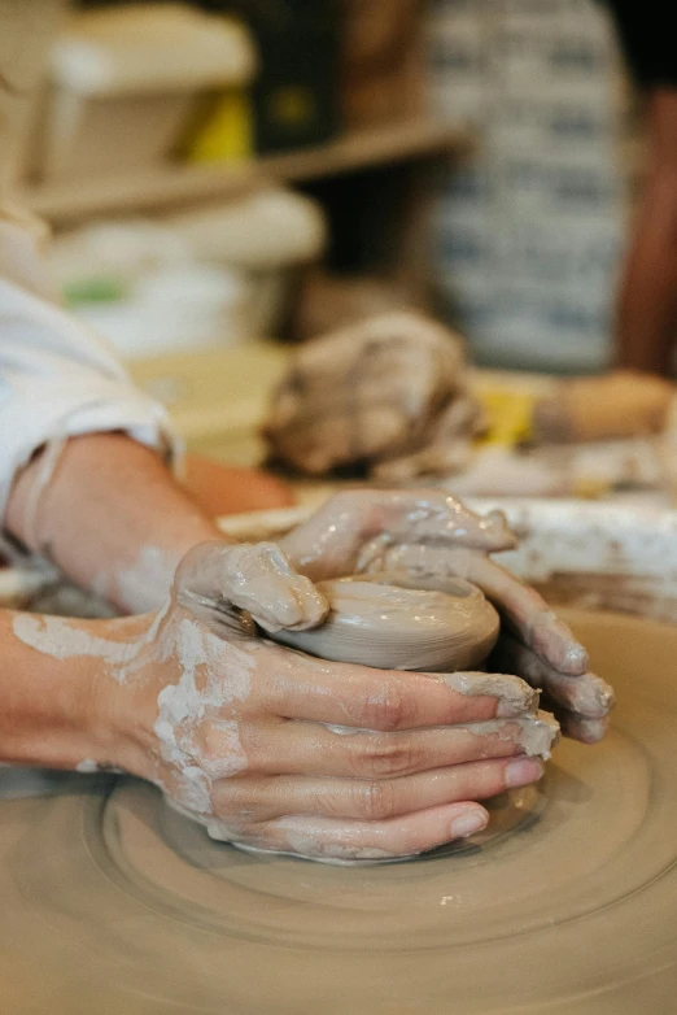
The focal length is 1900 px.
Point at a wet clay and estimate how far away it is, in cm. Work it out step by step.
Pixel: (400, 627)
Endpoints: (273, 635), (498, 627)
Size in the image = √((498 - 273)² + (635 - 627)²) = 225 px
Physical size ≈ 9.5 cm
Distance = focal length · physical size / size in the image = 1900 · 9.5 / 225 = 80.2 cm
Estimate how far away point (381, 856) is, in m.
0.80
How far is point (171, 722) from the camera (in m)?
0.81
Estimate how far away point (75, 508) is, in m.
0.99
